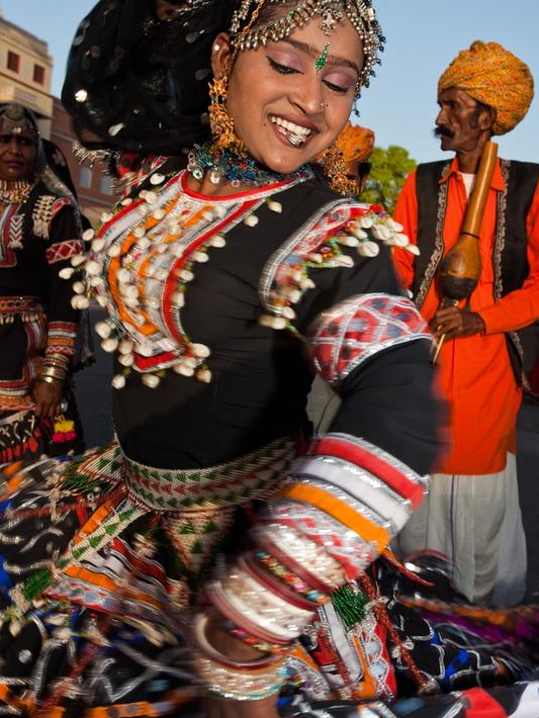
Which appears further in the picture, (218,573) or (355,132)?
(355,132)

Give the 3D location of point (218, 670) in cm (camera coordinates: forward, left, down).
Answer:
(122, 8, 48)

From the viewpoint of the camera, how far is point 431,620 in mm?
1935

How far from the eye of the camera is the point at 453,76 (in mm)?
3751

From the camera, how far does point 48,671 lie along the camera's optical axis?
152cm

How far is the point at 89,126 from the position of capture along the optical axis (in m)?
2.19

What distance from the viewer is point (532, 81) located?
3.78m

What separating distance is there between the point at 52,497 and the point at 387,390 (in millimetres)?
947

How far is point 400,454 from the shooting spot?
48.8 inches

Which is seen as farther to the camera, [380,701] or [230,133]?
[230,133]

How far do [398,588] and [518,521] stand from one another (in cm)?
229

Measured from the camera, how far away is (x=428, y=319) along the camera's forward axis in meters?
3.76

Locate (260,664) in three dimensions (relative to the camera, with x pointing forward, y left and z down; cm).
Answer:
(122, 1, 46)

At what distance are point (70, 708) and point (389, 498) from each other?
2.32 ft

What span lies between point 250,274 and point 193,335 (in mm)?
173

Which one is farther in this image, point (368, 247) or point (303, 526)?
point (368, 247)

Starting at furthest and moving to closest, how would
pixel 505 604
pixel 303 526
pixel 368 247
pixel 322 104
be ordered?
pixel 505 604, pixel 322 104, pixel 368 247, pixel 303 526

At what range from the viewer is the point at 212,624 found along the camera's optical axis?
4.03ft

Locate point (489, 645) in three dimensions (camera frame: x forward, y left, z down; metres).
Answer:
(1.86, -0.51, 0.66)

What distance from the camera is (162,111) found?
2093 mm

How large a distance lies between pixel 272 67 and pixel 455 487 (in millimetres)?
2551

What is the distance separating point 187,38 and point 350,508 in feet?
4.38

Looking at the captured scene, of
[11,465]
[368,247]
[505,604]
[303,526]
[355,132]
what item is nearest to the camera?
[303,526]
